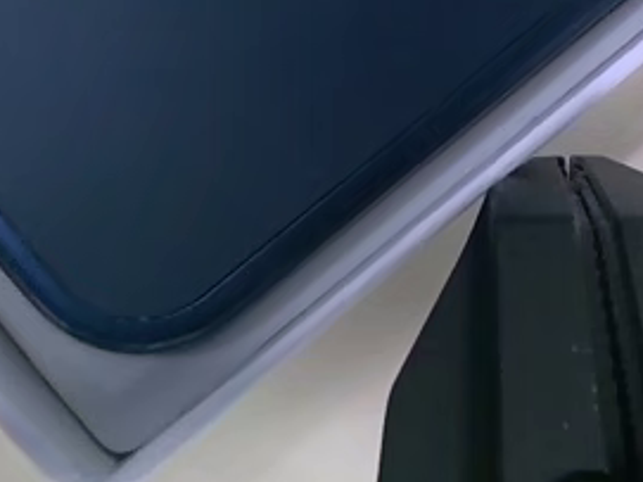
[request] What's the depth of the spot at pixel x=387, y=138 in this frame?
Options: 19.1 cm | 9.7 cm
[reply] 9.7 cm
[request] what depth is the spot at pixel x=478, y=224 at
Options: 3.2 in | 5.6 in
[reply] 3.2 in
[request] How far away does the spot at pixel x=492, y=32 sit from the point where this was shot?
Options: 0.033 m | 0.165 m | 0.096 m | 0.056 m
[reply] 0.096 m
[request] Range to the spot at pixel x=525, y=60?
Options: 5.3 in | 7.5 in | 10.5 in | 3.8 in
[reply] 3.8 in
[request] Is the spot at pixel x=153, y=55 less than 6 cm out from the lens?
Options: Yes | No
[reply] No
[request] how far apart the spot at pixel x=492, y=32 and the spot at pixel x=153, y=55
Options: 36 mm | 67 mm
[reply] 36 mm
